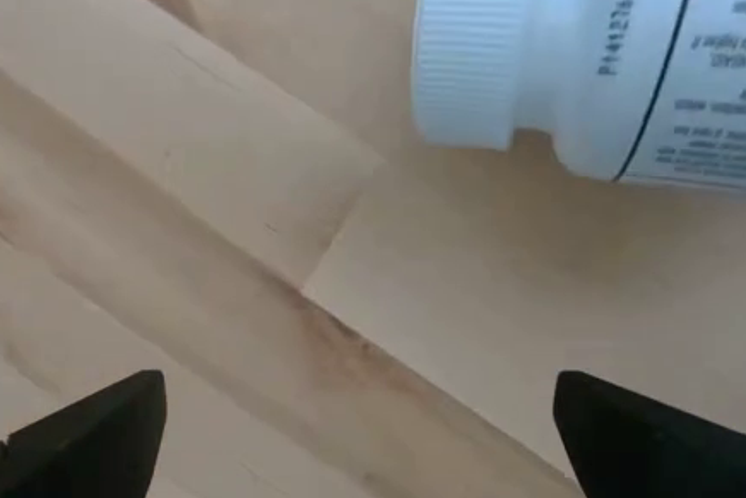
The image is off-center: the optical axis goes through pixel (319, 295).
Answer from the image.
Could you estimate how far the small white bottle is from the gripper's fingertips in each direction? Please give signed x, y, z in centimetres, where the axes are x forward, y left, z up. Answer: (-3.1, -4.3, 4.9)
